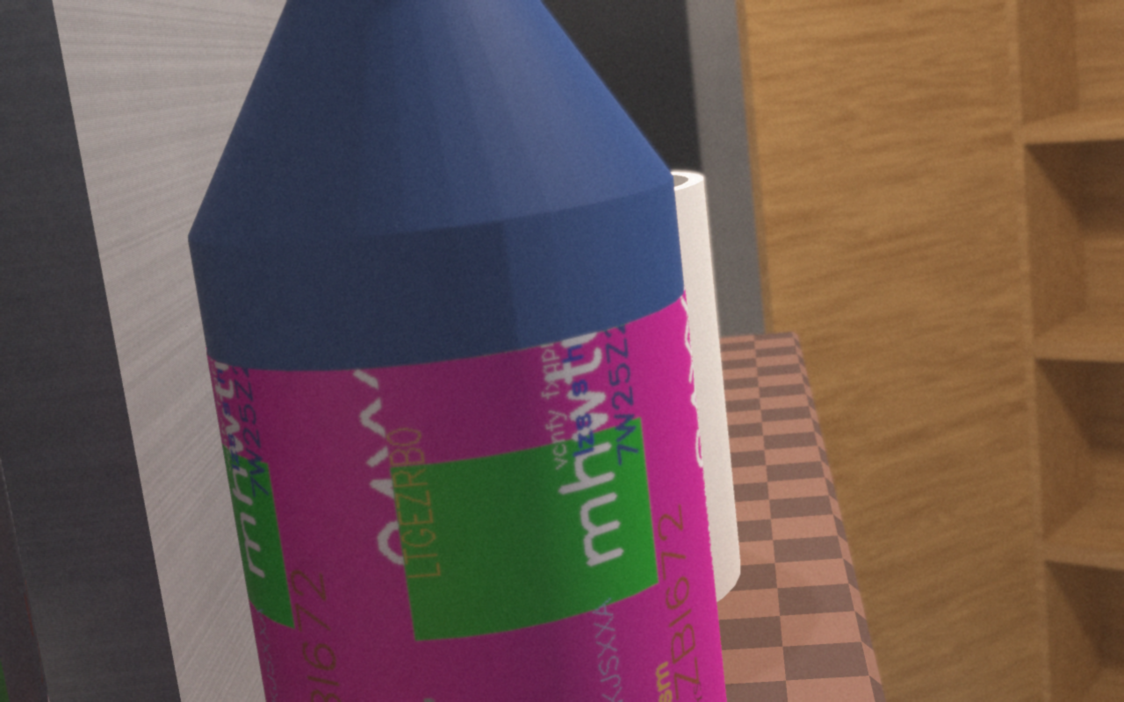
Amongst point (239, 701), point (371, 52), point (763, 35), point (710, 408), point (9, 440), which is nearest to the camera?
point (371, 52)

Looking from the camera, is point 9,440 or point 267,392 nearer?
point 267,392

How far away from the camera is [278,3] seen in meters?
0.365

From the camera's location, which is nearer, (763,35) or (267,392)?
(267,392)

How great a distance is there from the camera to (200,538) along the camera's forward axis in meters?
0.242

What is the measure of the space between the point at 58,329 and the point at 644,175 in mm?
97

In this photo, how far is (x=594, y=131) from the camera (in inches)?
6.34

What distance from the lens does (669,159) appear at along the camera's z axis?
285.3 cm

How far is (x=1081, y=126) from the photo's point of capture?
1.334m

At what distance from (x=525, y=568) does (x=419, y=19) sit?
62mm

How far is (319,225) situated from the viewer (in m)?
0.151

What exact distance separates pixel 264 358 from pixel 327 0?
0.041m

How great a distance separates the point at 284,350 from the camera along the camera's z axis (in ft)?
0.509

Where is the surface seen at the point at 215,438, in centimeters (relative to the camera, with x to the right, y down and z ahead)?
(-6.3, 1.6, 25.8)

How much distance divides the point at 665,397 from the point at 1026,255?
131.0 centimetres

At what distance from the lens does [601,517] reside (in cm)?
16.0

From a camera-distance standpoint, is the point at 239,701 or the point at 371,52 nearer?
the point at 371,52

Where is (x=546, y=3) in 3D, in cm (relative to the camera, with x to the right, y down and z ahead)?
(-3.0, -68.8, 281.4)

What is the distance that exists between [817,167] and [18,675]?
1.150 metres

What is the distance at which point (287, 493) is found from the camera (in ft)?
0.526

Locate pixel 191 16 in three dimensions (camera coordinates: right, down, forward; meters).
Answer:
(-0.072, -0.065, 0.276)

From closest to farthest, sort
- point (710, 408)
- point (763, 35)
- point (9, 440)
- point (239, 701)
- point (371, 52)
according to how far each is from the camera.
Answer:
point (371, 52) < point (9, 440) < point (239, 701) < point (710, 408) < point (763, 35)

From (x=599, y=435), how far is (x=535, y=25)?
4.8 centimetres
